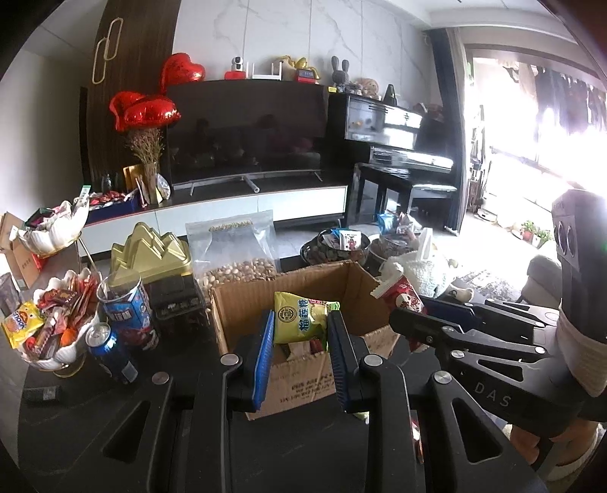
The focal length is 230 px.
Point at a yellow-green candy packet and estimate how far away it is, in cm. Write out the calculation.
Pixel: (300, 319)
Edges: (306, 340), (307, 298)
Size in pixels = sqrt((307 - 306)**2 + (340 - 298)**2) = 42 px
Real size ~ 2.3 cm
Depth = focal length * real size / size in pixels = 230 * 2.3 / 42 = 12.6 cm
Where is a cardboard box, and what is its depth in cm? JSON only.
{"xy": [302, 380], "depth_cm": 24.9}
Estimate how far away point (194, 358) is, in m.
0.365
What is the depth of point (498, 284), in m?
1.262
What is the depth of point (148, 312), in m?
0.350
